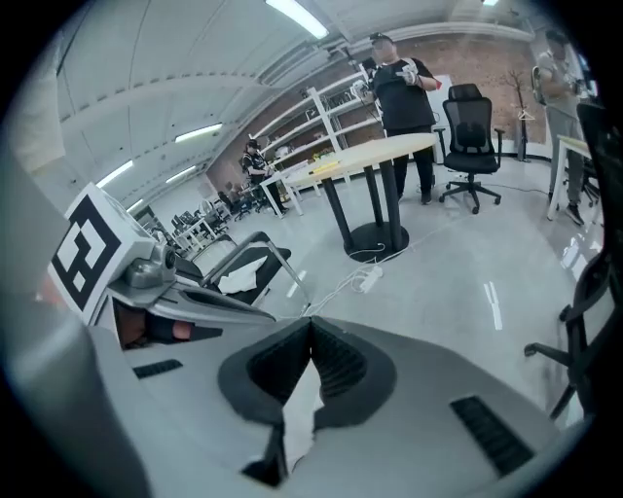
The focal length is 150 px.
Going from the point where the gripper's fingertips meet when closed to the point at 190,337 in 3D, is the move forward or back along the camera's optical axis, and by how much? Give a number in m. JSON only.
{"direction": "back", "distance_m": 0.033}

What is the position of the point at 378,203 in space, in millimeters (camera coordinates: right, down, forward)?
(589, -390, 1213)

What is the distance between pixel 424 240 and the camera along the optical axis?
980 millimetres

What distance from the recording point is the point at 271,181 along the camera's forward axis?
2.253 meters

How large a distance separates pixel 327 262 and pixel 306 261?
9.31 inches

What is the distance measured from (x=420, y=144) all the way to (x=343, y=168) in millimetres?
340

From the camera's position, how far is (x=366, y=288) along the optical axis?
0.897 metres

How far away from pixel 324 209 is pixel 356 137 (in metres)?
1.975

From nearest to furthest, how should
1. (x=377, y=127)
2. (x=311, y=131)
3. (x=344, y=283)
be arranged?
1. (x=344, y=283)
2. (x=377, y=127)
3. (x=311, y=131)

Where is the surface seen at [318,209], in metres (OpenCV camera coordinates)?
(0.114, -0.619, 2.343)

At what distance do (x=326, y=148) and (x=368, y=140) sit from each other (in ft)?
3.052

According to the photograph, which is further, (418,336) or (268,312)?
(268,312)

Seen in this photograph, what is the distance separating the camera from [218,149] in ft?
14.246

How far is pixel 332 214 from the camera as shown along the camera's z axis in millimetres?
1997

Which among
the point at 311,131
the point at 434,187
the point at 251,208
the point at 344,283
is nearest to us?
the point at 344,283

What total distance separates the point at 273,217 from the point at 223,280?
2.457 meters

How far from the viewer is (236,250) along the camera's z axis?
561 millimetres

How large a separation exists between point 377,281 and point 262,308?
912mm

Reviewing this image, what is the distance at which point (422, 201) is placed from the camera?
131.1 centimetres

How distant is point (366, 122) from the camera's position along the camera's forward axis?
2053 mm

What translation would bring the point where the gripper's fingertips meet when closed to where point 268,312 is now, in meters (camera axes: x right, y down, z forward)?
(-0.335, 0.459, 0.969)

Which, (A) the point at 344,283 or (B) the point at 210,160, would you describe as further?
(B) the point at 210,160

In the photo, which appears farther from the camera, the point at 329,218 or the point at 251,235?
the point at 329,218

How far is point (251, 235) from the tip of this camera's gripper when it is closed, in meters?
0.582

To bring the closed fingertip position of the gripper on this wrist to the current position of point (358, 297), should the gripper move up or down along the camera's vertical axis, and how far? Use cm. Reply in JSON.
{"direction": "down", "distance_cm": 26.3}

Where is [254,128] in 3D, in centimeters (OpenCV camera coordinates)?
(-164.5, -342.3, 339.8)

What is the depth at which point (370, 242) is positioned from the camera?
1219 millimetres
